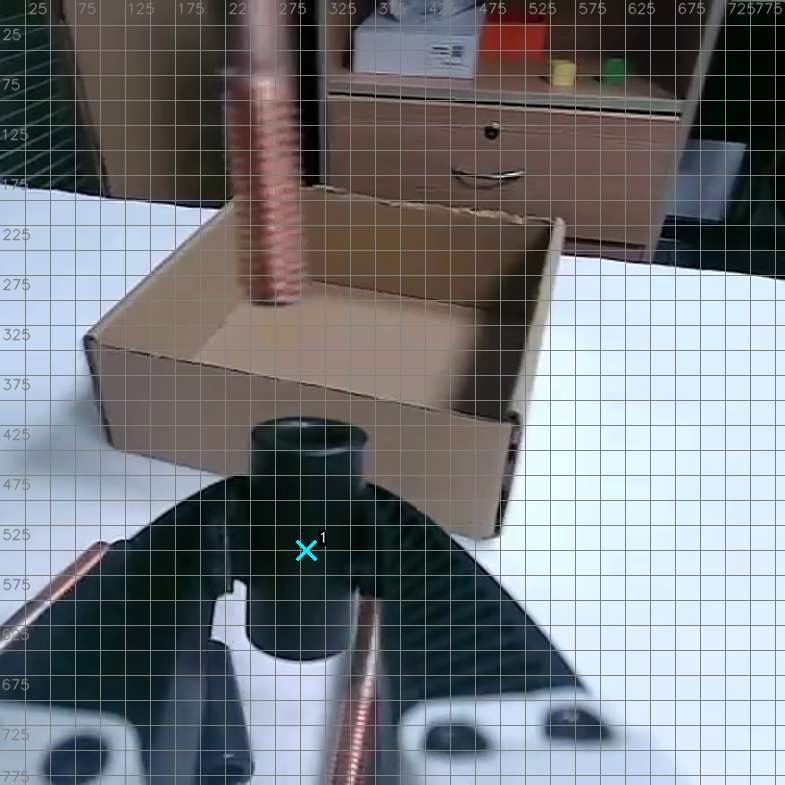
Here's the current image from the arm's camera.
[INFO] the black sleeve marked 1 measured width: 1.8 centimeters
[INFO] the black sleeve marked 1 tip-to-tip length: 4.3 centimeters
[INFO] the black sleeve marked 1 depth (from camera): 12.5 centimeters
